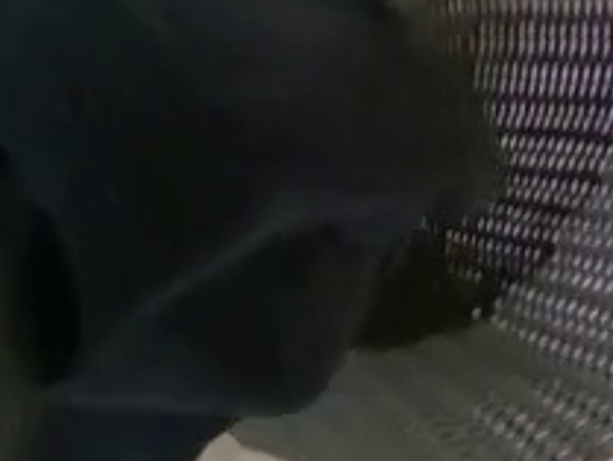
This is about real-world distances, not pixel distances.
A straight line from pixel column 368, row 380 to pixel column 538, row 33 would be 11.4 in long.
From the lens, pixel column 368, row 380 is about 20.1 in away.
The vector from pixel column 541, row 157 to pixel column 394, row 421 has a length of 10.2 in.
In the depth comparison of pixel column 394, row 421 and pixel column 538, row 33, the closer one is pixel column 394, row 421.
